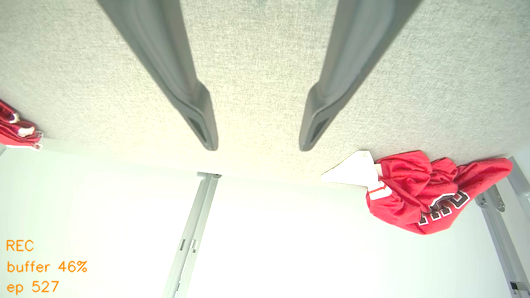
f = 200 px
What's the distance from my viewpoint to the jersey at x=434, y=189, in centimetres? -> 28.5
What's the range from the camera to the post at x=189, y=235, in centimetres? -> 67.7
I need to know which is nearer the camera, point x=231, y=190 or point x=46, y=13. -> point x=46, y=13
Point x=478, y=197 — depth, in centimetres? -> 69.7
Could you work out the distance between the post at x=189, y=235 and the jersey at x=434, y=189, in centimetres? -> 67.4
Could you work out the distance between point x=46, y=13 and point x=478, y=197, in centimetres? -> 115.6
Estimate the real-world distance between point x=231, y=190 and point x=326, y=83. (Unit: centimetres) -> 71.5
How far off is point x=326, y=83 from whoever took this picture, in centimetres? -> 7.2
